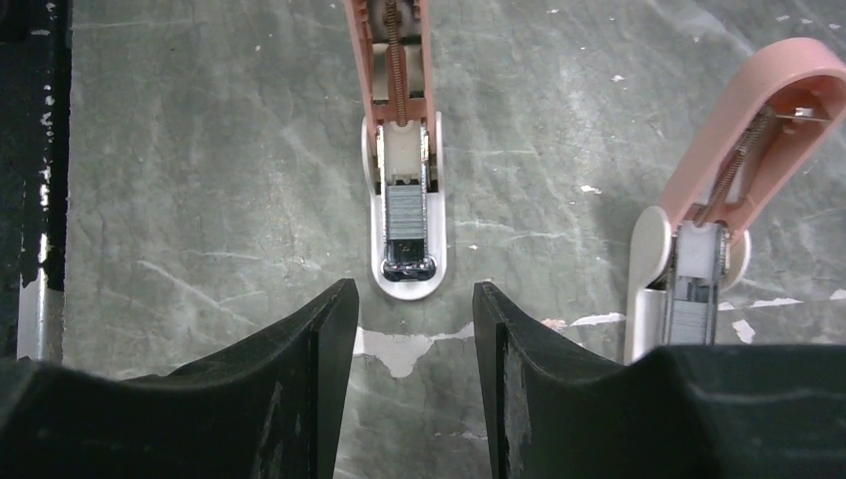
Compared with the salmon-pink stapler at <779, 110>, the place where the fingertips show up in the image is lower.
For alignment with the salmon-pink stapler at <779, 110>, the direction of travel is right.
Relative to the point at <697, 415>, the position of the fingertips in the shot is higher.
